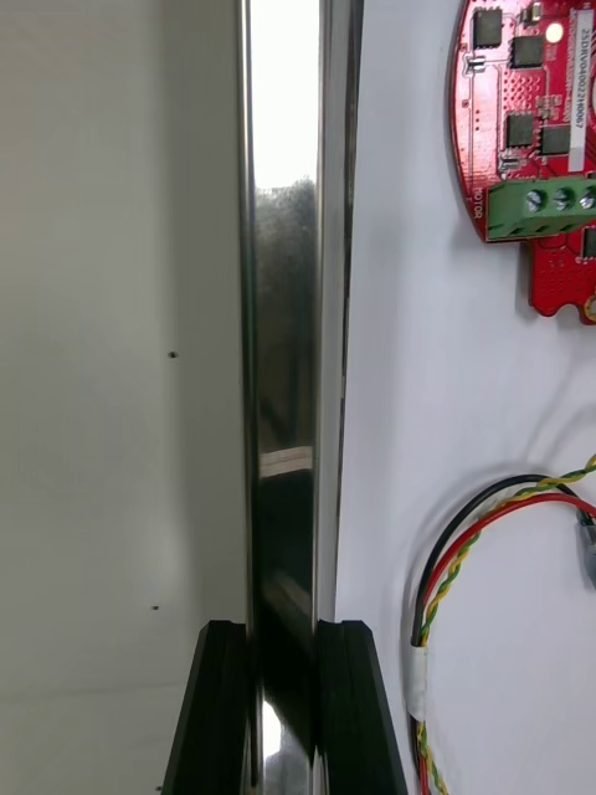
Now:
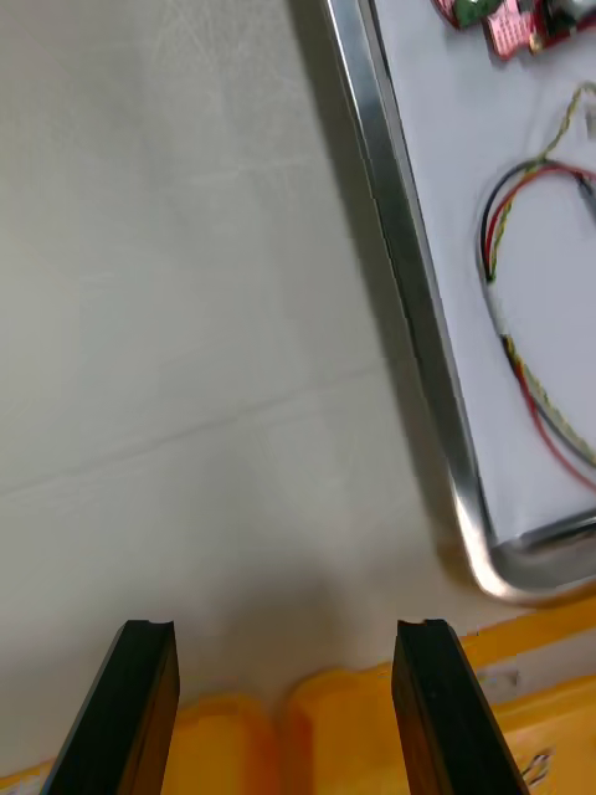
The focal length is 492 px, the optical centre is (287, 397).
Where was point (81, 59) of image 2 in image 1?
out of view
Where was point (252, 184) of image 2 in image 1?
out of view
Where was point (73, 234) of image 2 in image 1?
out of view
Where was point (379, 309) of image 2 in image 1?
out of view
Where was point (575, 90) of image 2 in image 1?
out of view
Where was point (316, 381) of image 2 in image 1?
out of view
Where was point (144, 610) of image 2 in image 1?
out of view
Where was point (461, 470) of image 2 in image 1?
out of view
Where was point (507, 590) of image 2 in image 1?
out of view
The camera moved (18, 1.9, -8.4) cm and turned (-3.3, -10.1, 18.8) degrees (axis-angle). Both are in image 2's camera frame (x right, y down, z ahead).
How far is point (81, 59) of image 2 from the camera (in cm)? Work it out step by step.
Match in image 1: out of view, so can't triangulate
Depth ≈ 17.7 cm
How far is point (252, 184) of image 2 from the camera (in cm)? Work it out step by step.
Match in image 1: out of view, so can't triangulate
Depth ≈ 19.2 cm
